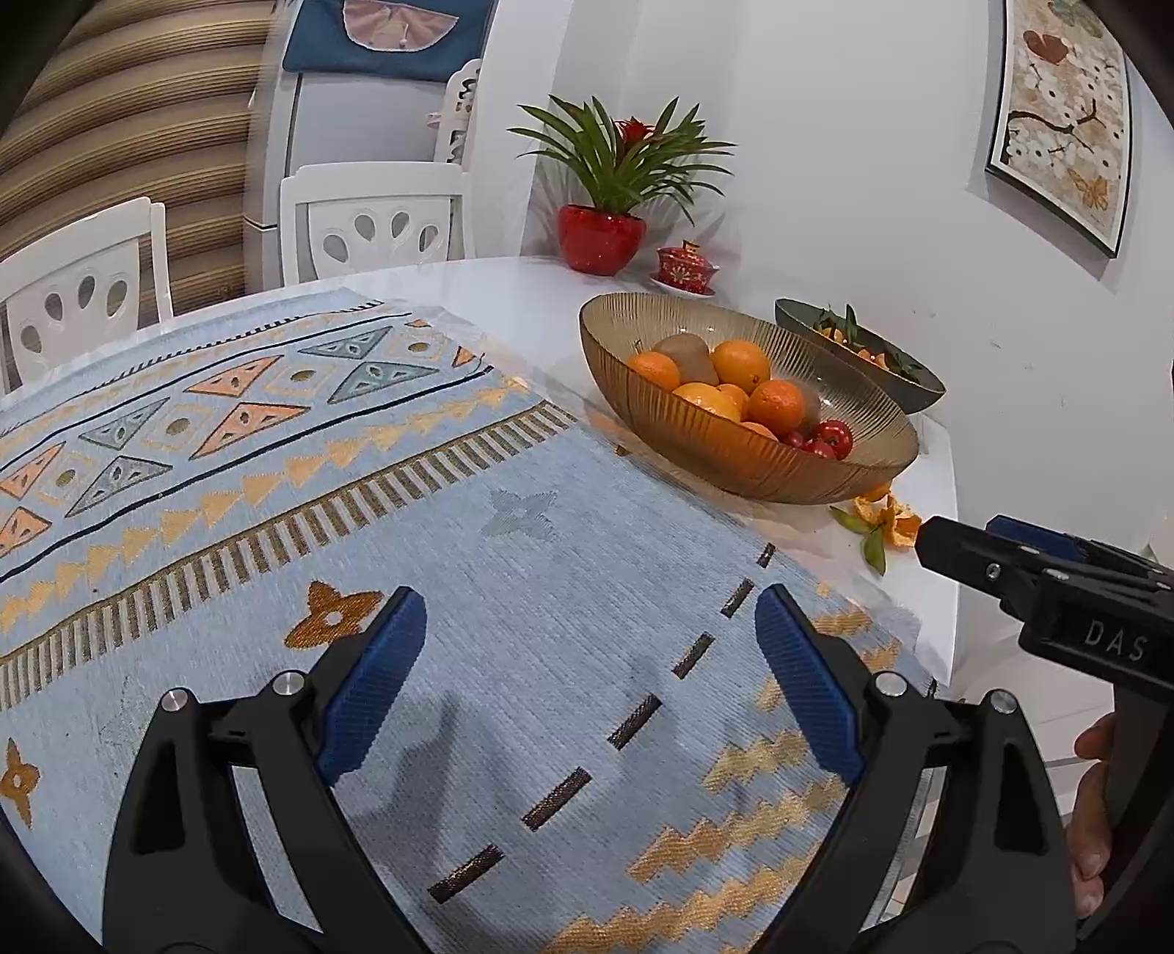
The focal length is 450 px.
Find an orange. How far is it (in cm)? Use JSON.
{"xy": [650, 362], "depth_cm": 31.2}
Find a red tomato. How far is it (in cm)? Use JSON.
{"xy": [833, 432], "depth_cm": 31.5}
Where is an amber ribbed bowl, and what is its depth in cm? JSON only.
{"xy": [715, 448], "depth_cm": 22.5}
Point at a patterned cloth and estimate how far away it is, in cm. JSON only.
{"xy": [588, 766], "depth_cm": 12.5}
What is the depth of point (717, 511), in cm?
24.4
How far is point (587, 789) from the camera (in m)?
0.118
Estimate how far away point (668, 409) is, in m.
0.227
